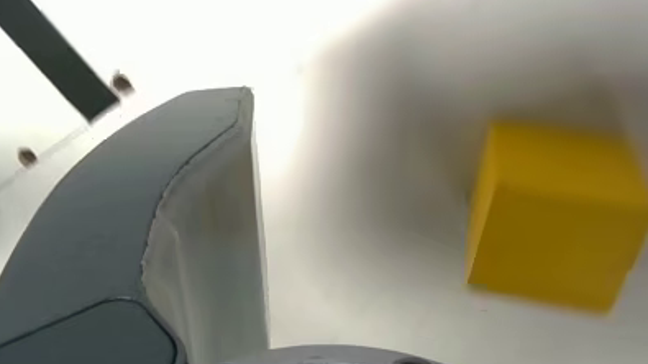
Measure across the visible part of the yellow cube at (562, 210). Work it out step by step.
Physical size ≈ 5.5 cm
Edges: (543, 304), (579, 130)
Size in the image = √((579 − 543)² + (304 − 130)²) = 178 px
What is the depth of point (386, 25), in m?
0.197
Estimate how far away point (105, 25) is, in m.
0.226
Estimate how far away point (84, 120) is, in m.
0.253
